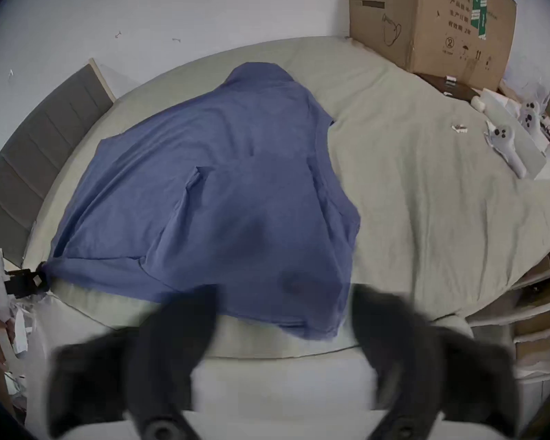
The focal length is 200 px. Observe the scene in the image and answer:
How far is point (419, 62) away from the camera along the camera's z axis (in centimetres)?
34.8

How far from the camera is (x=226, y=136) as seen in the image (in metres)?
0.304

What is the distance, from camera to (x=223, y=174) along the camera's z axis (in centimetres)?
25.2

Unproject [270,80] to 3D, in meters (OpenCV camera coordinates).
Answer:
(-0.013, -0.314, 0.367)

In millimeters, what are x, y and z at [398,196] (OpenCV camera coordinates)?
(146, -26, 199)

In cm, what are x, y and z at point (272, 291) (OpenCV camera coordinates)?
(-0.3, 6.5, 16.9)

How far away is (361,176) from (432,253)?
0.123 m

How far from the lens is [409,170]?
21.3cm

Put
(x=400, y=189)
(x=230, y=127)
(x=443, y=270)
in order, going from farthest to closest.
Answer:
1. (x=230, y=127)
2. (x=400, y=189)
3. (x=443, y=270)

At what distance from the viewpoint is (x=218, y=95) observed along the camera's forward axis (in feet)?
1.291

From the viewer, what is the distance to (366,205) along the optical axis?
0.202 m

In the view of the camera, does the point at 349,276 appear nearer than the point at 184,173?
Yes

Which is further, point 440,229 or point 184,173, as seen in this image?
point 184,173

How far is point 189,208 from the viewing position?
22.8 centimetres

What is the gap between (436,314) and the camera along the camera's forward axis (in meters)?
0.133

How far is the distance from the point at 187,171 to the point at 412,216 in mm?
312

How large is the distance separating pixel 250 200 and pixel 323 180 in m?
0.090

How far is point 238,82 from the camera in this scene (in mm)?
373

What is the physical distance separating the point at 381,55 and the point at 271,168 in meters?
0.686

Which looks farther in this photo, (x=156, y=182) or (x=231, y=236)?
(x=156, y=182)

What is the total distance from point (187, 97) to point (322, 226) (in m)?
0.521

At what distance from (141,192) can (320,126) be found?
1.029ft

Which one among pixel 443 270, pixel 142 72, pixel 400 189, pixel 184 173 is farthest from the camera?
pixel 142 72
